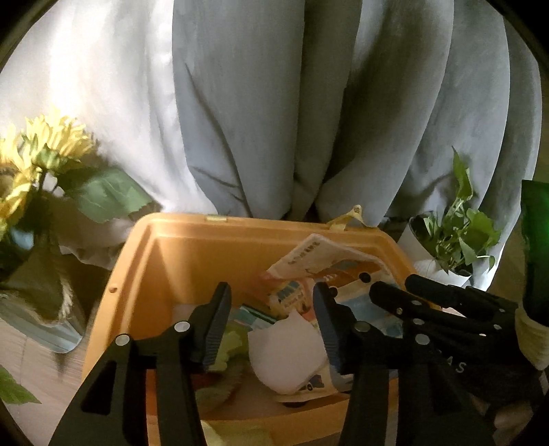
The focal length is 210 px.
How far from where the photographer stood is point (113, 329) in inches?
3.68

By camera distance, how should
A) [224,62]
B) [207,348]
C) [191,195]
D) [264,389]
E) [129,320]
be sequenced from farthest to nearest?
[191,195]
[264,389]
[224,62]
[129,320]
[207,348]

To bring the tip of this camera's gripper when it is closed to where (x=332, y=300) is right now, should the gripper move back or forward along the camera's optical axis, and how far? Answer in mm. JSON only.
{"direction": "back", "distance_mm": 32}

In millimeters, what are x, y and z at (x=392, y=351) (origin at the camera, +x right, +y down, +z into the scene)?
(46, 46, 63)

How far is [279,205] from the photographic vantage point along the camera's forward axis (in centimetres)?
28.1

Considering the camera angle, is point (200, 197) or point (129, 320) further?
point (200, 197)

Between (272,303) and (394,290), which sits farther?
(272,303)

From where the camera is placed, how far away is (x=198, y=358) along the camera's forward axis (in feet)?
0.212

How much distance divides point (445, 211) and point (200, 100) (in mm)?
486

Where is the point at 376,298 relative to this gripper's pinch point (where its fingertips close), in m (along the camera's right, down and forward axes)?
(0.077, 0.013, 0.006)

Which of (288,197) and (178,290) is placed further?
(288,197)

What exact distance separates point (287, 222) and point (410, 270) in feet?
0.487

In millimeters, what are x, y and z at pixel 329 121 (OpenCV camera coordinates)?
(66, -130, 215)

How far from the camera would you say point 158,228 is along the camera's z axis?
180 millimetres

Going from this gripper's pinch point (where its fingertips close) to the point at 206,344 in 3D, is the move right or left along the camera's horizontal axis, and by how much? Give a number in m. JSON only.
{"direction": "left", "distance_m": 0.025}

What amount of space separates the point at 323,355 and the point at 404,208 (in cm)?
33.5

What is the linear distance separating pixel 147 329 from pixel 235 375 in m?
0.090

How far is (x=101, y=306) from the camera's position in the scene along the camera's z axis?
0.097 metres

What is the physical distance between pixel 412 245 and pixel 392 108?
0.179 m

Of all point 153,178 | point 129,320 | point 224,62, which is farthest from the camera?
point 153,178

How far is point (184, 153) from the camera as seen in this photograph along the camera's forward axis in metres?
0.265

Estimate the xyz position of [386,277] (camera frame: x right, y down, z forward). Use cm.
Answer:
(8.8, 3.4, 14.4)

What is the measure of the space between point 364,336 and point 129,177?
0.830ft

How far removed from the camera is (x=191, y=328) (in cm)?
7.5

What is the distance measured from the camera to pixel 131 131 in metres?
0.163

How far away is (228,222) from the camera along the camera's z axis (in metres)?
0.198

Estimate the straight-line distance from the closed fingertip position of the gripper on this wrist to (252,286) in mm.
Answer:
116
